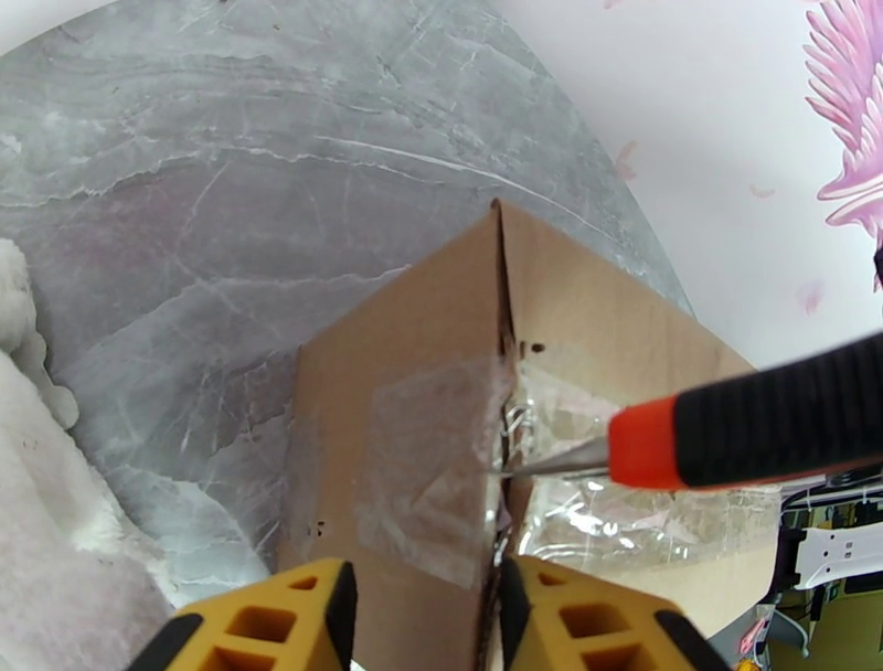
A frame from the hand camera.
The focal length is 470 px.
Seen from the wrist camera, should the robot steer its gripper right or left to approach the white plush toy @ (84,604)?
Answer:
Left.
Suppose the image is cut in two down the middle and only the left piece is saved. Is the white plush toy @ (84,604) in the saved piece?
Answer:
Yes.
